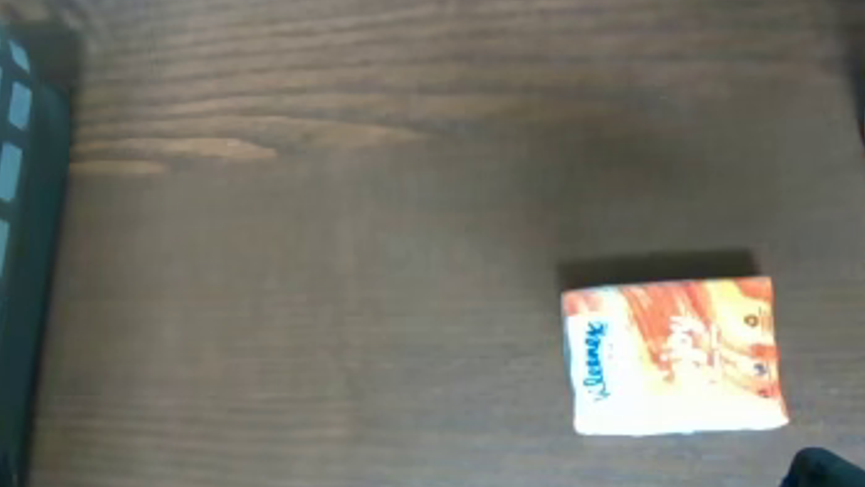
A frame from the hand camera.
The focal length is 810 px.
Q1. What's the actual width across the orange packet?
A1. About 70 millimeters.

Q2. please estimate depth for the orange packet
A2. About 279 millimeters.

